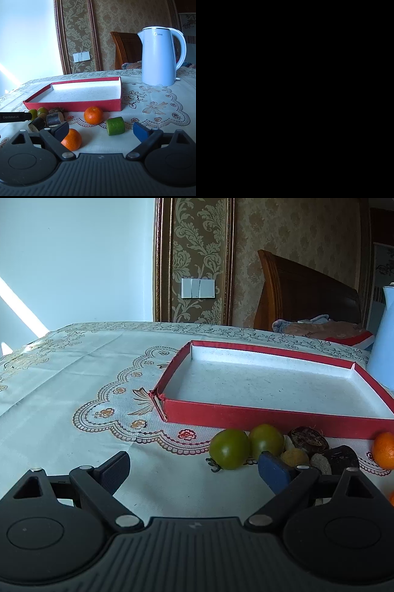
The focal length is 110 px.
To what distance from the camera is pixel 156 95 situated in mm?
316

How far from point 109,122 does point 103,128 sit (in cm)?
3.8

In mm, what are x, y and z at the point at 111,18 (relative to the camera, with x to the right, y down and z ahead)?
(155, -973, 1130)

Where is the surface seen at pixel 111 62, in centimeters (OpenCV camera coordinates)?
(17.1, -43.8, 131.6)

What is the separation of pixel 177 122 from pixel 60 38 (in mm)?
1066

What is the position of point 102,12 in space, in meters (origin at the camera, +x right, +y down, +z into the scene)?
(0.050, -1.018, 1.052)

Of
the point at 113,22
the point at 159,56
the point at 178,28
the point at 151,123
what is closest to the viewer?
the point at 151,123

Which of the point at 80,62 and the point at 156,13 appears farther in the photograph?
the point at 156,13

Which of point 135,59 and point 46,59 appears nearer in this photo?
point 46,59

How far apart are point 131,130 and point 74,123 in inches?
5.13

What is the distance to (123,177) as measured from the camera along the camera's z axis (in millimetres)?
40

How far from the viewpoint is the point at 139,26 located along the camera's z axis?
4.497ft

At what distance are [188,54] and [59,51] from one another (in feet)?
11.369

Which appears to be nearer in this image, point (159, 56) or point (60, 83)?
point (159, 56)

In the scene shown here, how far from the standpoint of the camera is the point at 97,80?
44.1 cm

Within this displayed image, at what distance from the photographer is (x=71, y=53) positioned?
100.6cm

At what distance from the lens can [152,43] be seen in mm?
343

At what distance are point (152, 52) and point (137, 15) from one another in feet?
4.894

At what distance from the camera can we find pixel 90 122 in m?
0.234

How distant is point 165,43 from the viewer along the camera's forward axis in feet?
1.050

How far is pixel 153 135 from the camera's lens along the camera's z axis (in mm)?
77

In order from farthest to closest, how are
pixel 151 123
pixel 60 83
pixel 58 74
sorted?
1. pixel 58 74
2. pixel 60 83
3. pixel 151 123

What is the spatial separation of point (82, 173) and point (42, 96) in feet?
1.442
